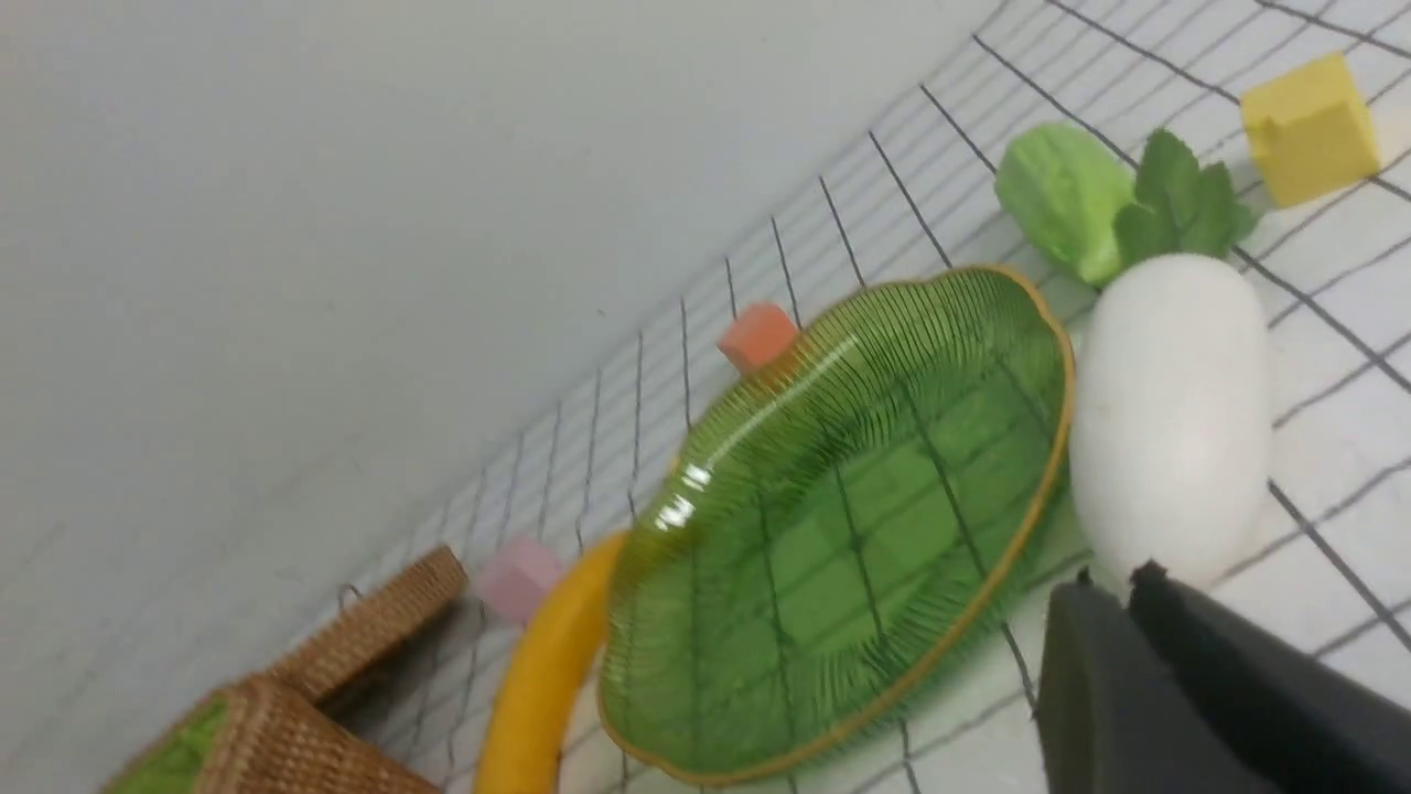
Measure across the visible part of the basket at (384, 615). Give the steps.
True span ≈ 4.0 cm
Opposite edges: (352, 603), (391, 653)
Span in pixels = √((391 − 352)² + (653 − 603)²) = 63 px
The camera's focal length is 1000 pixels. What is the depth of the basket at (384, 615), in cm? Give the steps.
Distance from the camera = focal length × true span ÷ span in pixels = 1000 × 4.0 ÷ 63 = 63.5 cm
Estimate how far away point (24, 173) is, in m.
0.736
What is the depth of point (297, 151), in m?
0.754
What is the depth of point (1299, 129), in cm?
36.4
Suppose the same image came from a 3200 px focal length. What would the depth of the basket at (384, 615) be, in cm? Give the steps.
Distance from the camera = focal length × true span ÷ span in pixels = 3200 × 4.0 ÷ 63 = 203.2 cm
